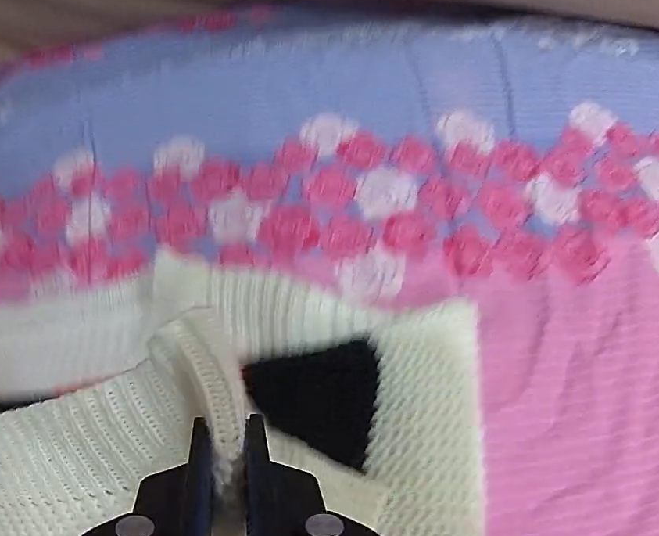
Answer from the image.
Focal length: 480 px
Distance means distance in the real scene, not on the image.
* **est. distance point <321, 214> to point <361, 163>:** 4.7 cm.
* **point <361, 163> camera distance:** 29.6 cm.
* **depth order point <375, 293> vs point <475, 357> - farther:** Point <375, 293>.
